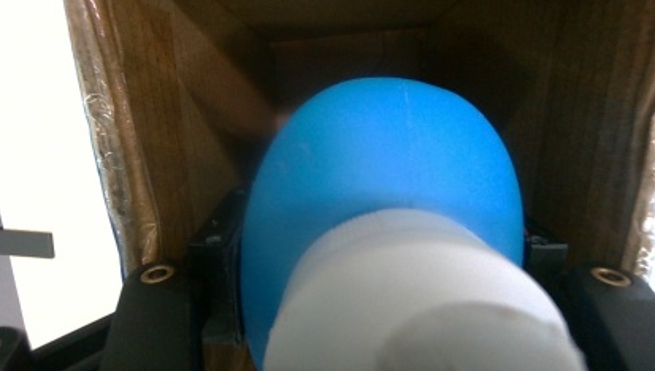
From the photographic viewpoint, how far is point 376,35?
0.20 metres

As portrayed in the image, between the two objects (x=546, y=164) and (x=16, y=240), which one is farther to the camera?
(x=16, y=240)

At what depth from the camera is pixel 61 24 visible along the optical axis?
21.6 centimetres

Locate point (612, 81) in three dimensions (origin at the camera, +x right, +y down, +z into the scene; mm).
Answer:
(55, -20, 67)

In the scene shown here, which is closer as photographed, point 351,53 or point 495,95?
point 495,95

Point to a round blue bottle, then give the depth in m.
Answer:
(386, 200), 0.062 m

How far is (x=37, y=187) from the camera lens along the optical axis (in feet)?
0.79

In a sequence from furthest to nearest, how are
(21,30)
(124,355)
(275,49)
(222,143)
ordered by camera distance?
1. (21,30)
2. (275,49)
3. (222,143)
4. (124,355)

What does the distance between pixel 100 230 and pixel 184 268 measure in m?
0.23

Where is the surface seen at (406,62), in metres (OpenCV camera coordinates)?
(0.047, -0.073, 0.203)

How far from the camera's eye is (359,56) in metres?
0.20

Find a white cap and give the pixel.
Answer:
(421,303)

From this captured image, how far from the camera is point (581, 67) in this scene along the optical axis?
7.5 centimetres

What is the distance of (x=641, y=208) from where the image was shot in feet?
0.20

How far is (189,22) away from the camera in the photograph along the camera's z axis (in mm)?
80

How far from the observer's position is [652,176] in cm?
6.1

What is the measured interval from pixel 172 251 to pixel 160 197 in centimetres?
1.2

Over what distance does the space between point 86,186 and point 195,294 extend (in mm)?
233

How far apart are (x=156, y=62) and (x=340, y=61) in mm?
151
